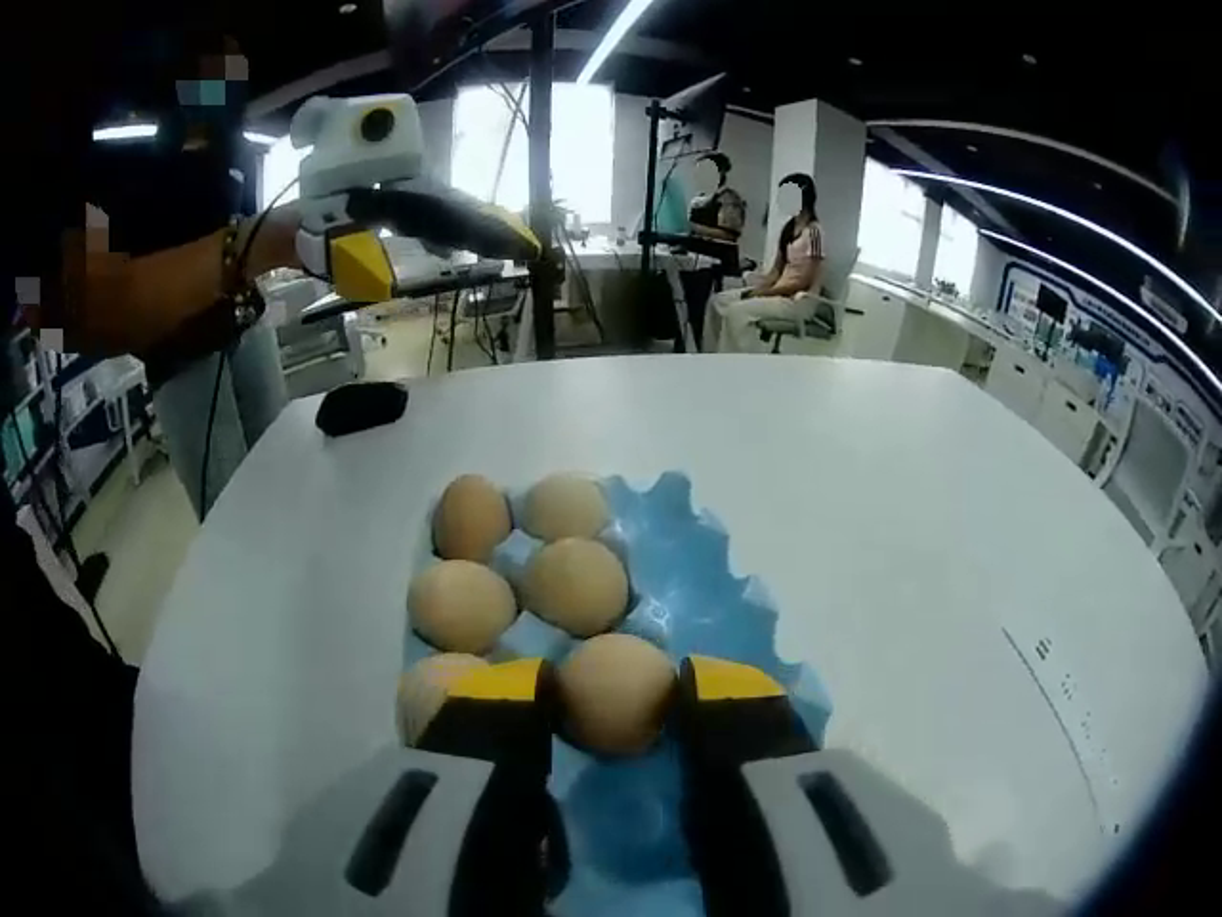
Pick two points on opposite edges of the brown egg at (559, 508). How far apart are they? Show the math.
Physical size ≈ 3.9 cm
Edges: (524, 508), (608, 508)
Apparent size = 608 − 524 = 84 px
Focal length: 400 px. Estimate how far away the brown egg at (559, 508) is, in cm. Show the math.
Distance = focal length × physical size ÷ apparent size = 400 × 3.9 ÷ 84 = 18.6 cm
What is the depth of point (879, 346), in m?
2.362
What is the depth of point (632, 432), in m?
0.324
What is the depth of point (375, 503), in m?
0.240
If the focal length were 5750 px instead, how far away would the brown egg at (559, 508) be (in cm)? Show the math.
Distance = focal length × physical size ÷ apparent size = 5750 × 3.9 ÷ 84 = 267.0 cm
